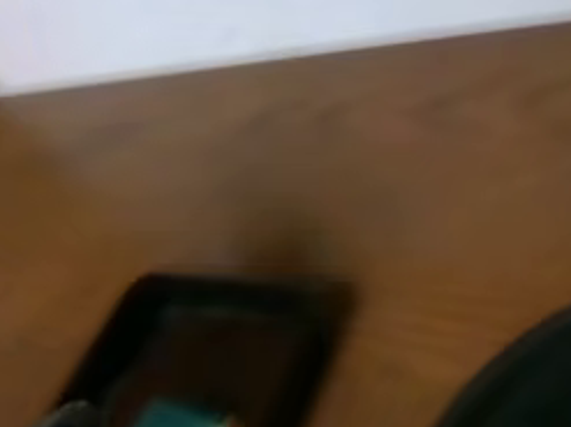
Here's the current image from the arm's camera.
Work out how far the spot at (225,70) is from the spot at (442,388). Measure in millimetres. Answer: 512
How far into the scene is the spot at (211,54), counting from the camera (millimetres)? Answer: 876
So how far away from us is the spot at (128,227) in this picture (millimetres)? Answer: 766
Which has the lower depth value, the spot at (412,70) or the spot at (424,289)? Answer: spot at (424,289)
I want to know how far the spot at (225,70) is from the camera. Measure in millimetres. Answer: 869
Let me know the depth of the spot at (112,38). Measure in millimetres. Answer: 926
What depth would a depth sensor at the camera report for the spot at (442,388) (millimetres)? Answer: 465
